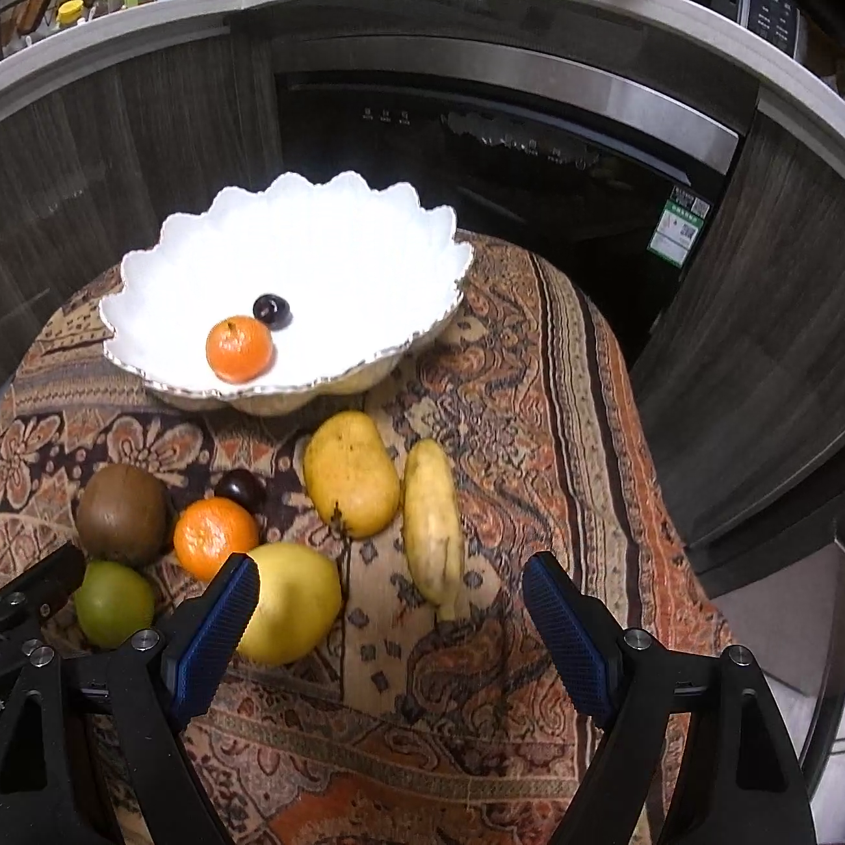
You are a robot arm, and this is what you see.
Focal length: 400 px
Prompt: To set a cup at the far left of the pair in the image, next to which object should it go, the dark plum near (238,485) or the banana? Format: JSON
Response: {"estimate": "the dark plum"}

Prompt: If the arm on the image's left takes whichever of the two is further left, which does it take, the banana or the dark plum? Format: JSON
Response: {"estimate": "the dark plum"}

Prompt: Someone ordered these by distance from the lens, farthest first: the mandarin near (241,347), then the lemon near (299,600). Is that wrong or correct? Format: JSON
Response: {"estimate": "correct"}

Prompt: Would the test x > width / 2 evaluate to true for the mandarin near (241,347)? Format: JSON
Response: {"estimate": "no"}

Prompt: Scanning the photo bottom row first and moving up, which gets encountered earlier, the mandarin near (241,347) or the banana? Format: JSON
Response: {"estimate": "the banana"}

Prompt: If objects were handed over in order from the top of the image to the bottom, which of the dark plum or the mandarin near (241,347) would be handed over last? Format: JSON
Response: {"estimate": "the dark plum"}

